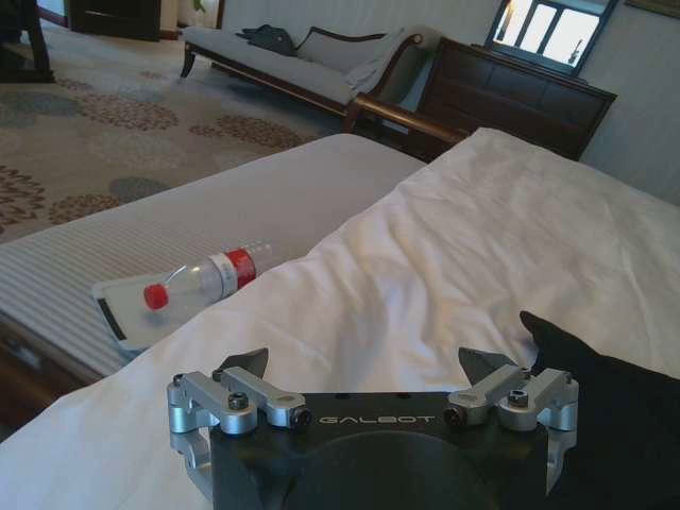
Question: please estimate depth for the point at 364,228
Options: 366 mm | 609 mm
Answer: 609 mm

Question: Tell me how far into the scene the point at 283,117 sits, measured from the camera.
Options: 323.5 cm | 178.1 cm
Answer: 323.5 cm

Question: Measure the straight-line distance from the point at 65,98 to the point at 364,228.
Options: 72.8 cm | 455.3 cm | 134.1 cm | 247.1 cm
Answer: 247.1 cm

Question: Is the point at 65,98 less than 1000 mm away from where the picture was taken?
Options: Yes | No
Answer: No

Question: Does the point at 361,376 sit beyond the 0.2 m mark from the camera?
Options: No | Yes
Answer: Yes

